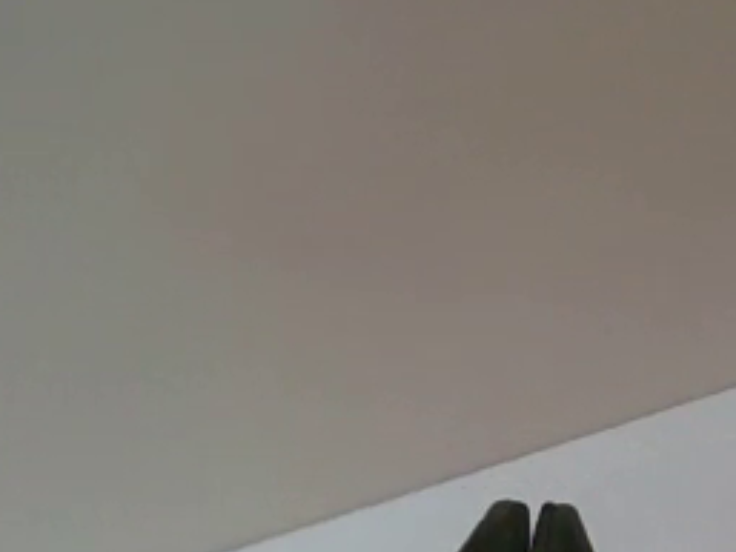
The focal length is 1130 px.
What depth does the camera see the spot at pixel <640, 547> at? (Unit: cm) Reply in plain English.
It's roughly 47.6cm from the lens.

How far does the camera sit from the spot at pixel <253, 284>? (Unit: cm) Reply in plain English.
About 45.8cm from the camera.

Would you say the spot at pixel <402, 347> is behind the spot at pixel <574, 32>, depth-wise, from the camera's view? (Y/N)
Y

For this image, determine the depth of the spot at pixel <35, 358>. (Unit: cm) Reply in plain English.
Maybe 48.0cm.

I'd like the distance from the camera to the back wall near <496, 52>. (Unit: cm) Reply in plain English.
Close to 39.2cm.

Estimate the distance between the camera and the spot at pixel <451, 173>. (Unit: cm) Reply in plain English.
Estimated at 42.6cm.

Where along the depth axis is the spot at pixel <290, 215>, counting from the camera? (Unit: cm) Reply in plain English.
Somewhere near 43.6cm.

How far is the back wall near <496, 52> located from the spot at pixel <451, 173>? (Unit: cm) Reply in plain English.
Looks like 5.3cm.

